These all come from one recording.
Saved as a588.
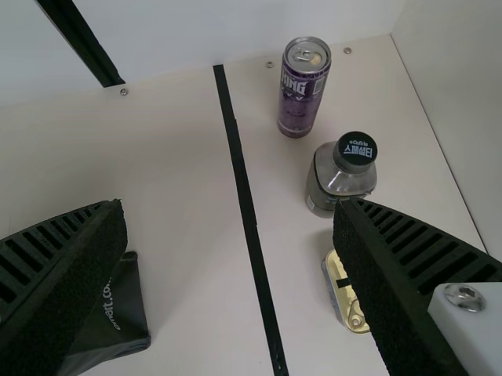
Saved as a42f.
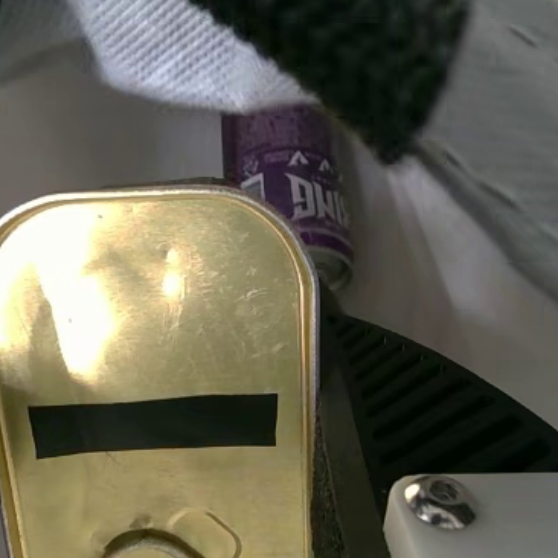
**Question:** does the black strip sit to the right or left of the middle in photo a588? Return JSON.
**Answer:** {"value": "left"}

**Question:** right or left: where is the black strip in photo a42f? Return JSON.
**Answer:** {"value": "left"}

